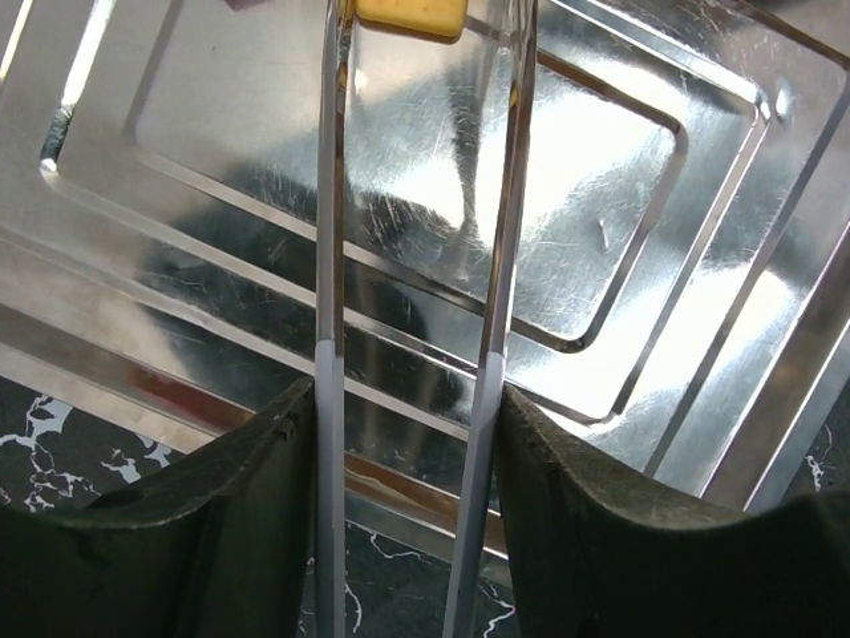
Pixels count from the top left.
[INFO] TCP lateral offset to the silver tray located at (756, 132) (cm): right by 12.1
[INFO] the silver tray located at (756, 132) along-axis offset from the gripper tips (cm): 9.6
